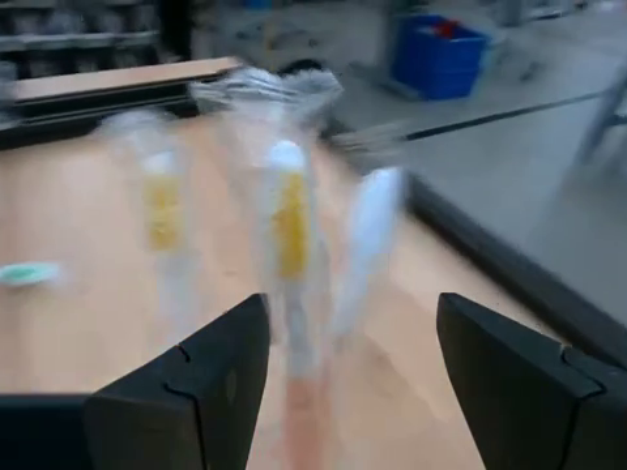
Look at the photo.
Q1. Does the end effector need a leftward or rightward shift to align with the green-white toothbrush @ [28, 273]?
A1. Left, judging by the image.

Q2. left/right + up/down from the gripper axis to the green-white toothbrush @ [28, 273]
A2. You'd move 20 centimetres left and 7 centimetres down.

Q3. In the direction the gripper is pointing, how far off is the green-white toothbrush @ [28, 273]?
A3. Still 16 centimetres.

